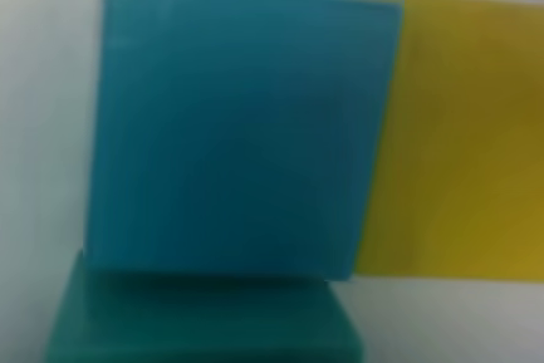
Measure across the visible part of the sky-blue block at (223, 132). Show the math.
True size: about 3.9 cm
Opposite edges: (97, 121), (376, 146)
Apparent size = sqrt((376 - 97)^2 + (146 - 121)^2) = 280 px
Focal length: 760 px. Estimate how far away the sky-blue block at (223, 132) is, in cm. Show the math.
Distance = focal length * true size / apparent size = 760 * 3.9 / 280 = 10.6 cm
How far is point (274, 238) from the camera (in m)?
0.109
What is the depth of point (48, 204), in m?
0.142
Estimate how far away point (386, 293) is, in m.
0.152
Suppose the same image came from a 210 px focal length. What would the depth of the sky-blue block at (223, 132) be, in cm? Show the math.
Distance = focal length * true size / apparent size = 210 * 3.9 / 280 = 2.9 cm
